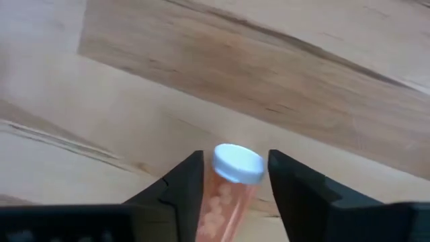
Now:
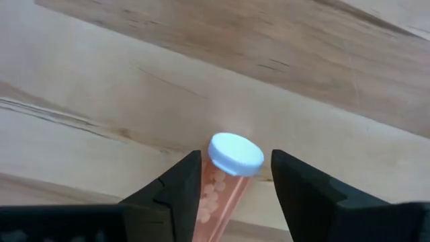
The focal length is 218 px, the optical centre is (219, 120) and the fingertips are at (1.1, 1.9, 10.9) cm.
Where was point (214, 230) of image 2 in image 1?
out of view
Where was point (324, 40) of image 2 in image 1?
[325, 89]
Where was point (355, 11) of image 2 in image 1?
[354, 66]
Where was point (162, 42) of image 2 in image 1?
[180, 86]
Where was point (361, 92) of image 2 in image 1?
[361, 135]
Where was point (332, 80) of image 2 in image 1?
[334, 123]
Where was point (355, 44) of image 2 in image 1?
[355, 93]
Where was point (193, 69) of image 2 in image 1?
[206, 110]
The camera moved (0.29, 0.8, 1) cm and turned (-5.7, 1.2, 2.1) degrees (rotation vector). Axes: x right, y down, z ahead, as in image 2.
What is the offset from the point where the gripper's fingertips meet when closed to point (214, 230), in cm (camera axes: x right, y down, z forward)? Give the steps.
In image 1: out of view, so can't triangulate
Depth by eye ~ 13.1 cm
Right of the camera = (x - centre x) * depth / focal length = (214 - 219) * 13.1 / 218 = -0.3 cm
Down from the camera = (y - centre y) * depth / focal length = (230 - 120) * 13.1 / 218 = 6.6 cm
From the fingertips = (right, down, depth) - fingertips = (-0.3, 6.6, 13.1) - (1.1, 1.9, 10.9) = (-1.4, 4.7, 2.2) cm
If I closed now, would that point be between the fingertips? no
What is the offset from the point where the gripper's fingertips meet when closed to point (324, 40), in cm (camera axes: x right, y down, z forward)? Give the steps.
In image 1: (325, 89)
Lens distortion: small
With the camera's turn undone = (325, 89) rotated by (5.7, -1.2, -2.1) degrees = (320, 63)
Shift in y = 63 - 40 = 23 px
Pixels from centre = 63 - 120 = -57 px
Depth = (focal length * move down - pixels from centre * move ahead) / shift = (218 * 0.8 - (-57) * 1) / 23 = (174.4 - (-57)) / 23 = 231.4 / 23 = 10.1 cm
Right of the camera = (x - centre x) * depth / focal length = (324 - 219) * 10.1 / 218 = 4.9 cm
Down from the camera = (y - centre y) * depth / focal length = (40 - 120) * 10.1 / 218 = -3.7 cm
From the fingertips = (right, down, depth) - fingertips = (4.9, -3.7, 10.1) - (1.1, 1.9, 10.9) = (3.8, -5.6, -0.8) cm
If I closed now, would that point be between the fingertips? no
